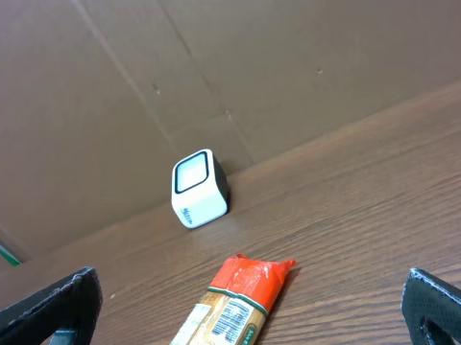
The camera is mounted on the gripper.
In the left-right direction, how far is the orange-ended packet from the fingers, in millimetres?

23 millimetres to the left

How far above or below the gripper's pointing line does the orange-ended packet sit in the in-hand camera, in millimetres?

179 millimetres down

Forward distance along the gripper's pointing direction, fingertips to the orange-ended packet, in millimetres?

about 139 millimetres

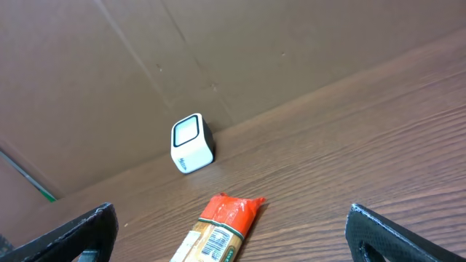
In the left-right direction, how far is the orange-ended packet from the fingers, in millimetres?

23 millimetres to the left

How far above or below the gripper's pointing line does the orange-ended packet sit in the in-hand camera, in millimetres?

179 millimetres down

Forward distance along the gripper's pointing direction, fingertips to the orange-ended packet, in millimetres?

about 139 millimetres

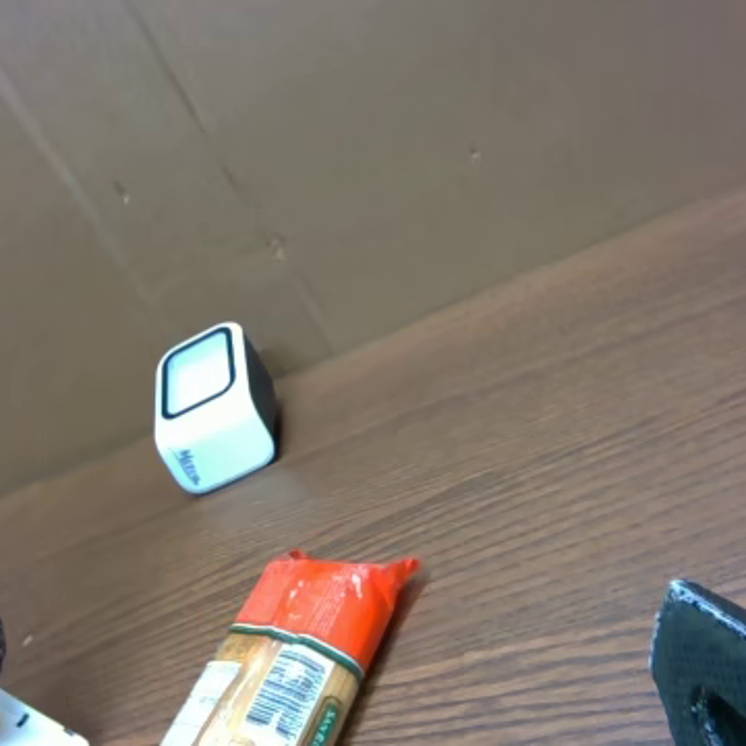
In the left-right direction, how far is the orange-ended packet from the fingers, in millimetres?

23 millimetres to the left

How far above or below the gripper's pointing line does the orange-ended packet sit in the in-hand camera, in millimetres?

178 millimetres down

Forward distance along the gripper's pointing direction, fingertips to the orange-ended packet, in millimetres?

about 135 millimetres

